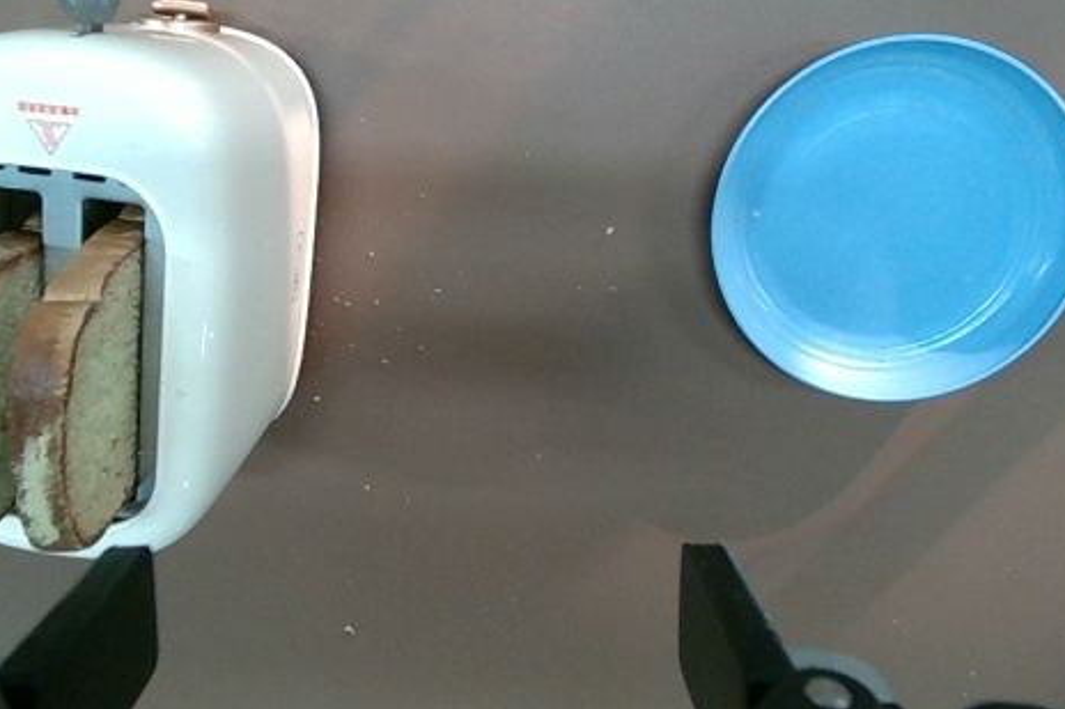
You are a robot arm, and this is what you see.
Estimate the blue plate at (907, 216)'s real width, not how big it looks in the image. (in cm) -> roughly 19.9 cm
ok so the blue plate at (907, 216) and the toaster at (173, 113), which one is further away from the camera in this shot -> the blue plate
